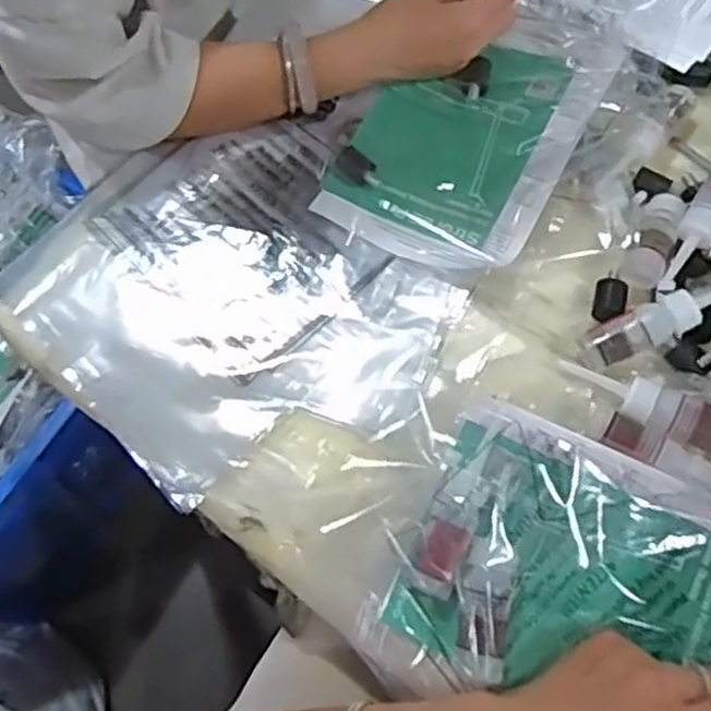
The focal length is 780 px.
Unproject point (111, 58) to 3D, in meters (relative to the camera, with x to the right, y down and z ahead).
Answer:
(-0.159, -0.194, 0.480)

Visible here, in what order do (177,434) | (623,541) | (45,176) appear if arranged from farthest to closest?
(45,176) → (177,434) → (623,541)

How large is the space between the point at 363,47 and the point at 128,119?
17.2cm

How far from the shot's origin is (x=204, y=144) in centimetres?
56.6

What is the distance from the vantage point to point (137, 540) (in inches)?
44.68

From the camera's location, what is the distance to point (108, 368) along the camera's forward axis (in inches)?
20.22

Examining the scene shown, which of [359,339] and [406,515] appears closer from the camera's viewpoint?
[406,515]

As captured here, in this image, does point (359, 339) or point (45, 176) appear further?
point (45, 176)

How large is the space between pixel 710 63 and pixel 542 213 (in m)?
0.191

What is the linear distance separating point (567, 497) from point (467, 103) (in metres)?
0.286

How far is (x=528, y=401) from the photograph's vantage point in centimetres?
50.1

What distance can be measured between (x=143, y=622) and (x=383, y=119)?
33.86 inches

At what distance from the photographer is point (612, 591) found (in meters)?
0.446

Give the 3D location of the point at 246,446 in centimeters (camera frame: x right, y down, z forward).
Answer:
(-6.8, 5.6, 49.2)

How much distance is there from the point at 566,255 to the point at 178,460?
0.937 feet

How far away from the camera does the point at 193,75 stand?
1.721ft

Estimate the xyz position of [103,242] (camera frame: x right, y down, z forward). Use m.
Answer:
(-0.182, -0.081, 0.544)

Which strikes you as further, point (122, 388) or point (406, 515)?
point (122, 388)

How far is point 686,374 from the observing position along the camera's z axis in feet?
1.628

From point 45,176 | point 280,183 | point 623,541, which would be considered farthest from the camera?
point 45,176

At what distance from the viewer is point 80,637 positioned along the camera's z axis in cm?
112.6

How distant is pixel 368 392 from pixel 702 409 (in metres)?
0.190

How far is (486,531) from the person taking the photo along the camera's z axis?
0.449 meters
